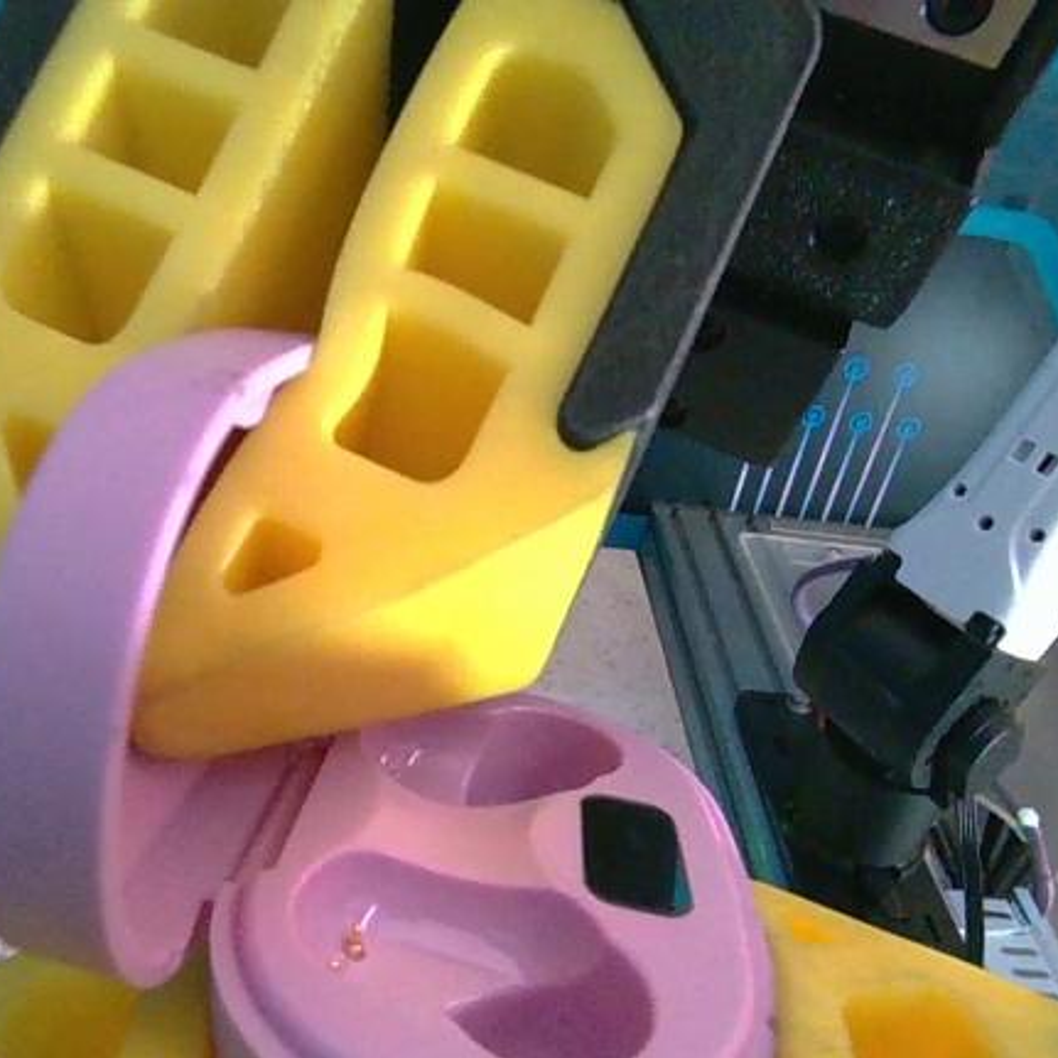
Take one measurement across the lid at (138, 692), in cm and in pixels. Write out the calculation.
Physical span ≈ 3.7 cm
Endpoints: (138, 357), (138, 985)
Span in pixels = 985 - 357 = 628 px
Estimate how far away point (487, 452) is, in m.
0.063
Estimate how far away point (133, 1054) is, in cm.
6.0
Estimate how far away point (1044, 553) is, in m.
0.347
